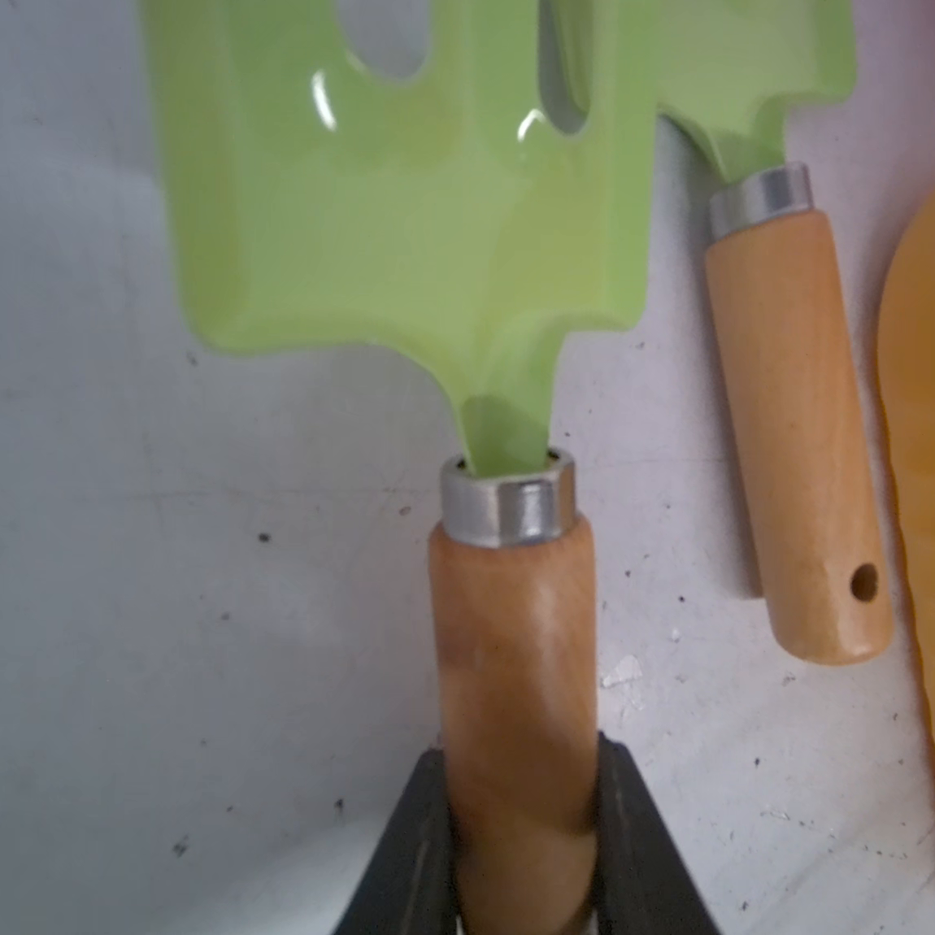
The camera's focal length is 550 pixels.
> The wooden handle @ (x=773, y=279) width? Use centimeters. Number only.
2.3
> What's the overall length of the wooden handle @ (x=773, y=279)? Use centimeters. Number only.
7.9
